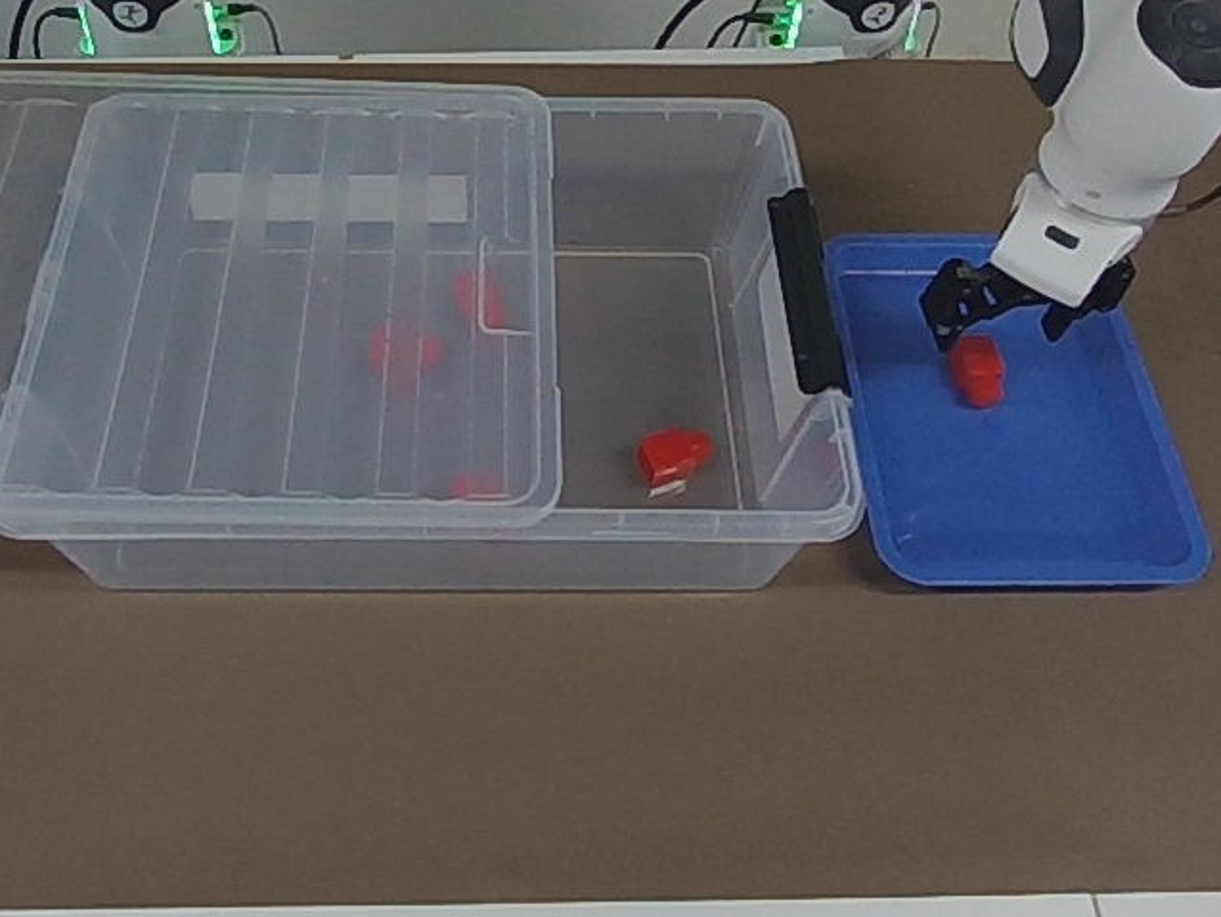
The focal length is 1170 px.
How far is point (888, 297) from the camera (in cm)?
107.3
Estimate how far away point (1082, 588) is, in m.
0.910
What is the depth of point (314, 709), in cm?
85.7
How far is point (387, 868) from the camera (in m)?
0.794
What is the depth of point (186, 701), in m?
0.859
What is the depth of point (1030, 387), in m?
1.019
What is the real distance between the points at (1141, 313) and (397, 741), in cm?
75.7
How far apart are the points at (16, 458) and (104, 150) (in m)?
0.272
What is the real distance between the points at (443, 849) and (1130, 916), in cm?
46.3
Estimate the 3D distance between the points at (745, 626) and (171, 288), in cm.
50.1
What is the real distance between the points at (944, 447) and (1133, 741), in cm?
25.3
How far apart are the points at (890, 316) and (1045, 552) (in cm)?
23.7
